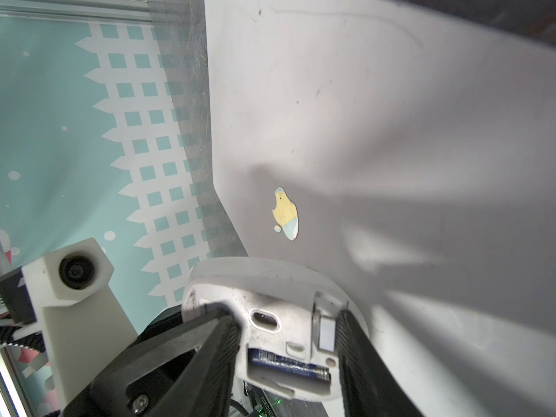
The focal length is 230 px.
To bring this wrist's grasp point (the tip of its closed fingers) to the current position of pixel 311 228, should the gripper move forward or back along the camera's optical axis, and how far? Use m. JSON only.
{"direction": "forward", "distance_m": 0.038}

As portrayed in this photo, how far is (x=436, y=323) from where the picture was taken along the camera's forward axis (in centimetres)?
8.4

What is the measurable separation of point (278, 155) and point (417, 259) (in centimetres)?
9.1

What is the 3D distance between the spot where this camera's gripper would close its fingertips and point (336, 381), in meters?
0.04

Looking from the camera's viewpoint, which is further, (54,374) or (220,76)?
(220,76)

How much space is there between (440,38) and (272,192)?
4.75 inches

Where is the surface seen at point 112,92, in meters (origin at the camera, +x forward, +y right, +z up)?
(0.527, -0.373, 0.244)

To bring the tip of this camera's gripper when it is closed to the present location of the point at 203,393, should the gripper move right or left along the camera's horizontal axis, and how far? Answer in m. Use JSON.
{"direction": "left", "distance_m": 0.022}

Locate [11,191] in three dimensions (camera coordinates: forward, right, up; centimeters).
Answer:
(45.9, -51.3, 3.0)

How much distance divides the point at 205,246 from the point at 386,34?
2.073 feet

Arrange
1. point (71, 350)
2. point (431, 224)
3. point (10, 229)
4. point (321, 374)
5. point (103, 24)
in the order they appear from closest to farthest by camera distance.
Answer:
1. point (431, 224)
2. point (321, 374)
3. point (71, 350)
4. point (10, 229)
5. point (103, 24)

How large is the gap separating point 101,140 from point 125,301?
13.66 inches

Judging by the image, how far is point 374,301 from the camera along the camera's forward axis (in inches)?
4.21

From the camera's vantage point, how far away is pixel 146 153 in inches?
22.17

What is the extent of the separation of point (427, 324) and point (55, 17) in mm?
755

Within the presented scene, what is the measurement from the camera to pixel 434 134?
66mm

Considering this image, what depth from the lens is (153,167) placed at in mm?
571

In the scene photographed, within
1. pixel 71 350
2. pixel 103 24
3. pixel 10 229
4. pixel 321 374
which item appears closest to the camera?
pixel 321 374

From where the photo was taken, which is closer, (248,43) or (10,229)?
(248,43)

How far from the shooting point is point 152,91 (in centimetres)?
56.5

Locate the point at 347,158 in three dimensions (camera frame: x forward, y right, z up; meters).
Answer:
(0.096, 0.029, 0.020)

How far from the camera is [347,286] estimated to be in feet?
0.40

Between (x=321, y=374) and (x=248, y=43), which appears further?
(x=248, y=43)

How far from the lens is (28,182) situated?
1.540 ft

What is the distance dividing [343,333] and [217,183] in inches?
9.46

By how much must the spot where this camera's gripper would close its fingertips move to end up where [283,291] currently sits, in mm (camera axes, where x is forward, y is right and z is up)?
(11, 0, 13)

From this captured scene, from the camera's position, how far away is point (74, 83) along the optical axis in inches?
19.54
